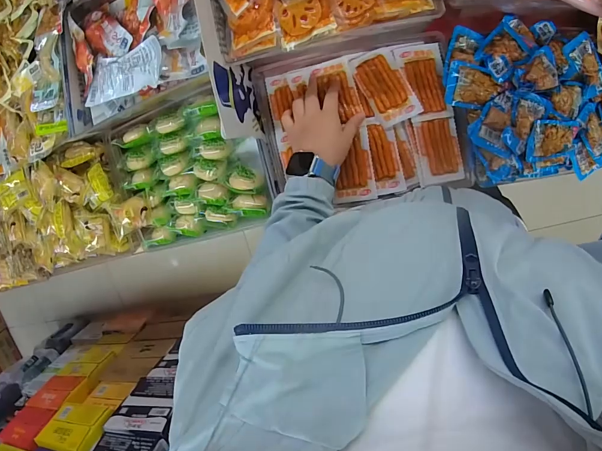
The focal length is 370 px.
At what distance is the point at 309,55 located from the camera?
542mm

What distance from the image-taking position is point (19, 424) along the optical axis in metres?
0.868

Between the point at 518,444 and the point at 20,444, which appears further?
the point at 20,444

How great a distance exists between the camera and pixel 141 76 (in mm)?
488

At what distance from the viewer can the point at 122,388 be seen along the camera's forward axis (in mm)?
1136

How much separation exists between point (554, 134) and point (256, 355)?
0.539 m

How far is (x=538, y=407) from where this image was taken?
0.147m

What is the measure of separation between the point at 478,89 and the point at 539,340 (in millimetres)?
424

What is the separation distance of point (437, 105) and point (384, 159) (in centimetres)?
12.0

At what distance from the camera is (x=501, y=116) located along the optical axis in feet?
1.564

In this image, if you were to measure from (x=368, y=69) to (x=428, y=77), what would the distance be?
0.302 feet

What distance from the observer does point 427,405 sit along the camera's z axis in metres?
0.172

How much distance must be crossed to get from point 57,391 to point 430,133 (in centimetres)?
147.4

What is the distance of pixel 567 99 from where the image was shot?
1.436 feet

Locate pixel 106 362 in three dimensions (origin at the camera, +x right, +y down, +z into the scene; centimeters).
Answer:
(-80.5, 54.5, 129.3)

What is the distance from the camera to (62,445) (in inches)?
30.12

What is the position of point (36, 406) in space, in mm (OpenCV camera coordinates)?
(-998, 640, 988)

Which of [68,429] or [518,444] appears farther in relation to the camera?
[68,429]

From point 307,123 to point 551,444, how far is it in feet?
1.553

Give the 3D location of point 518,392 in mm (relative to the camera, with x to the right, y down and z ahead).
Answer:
(115, 88, 158)
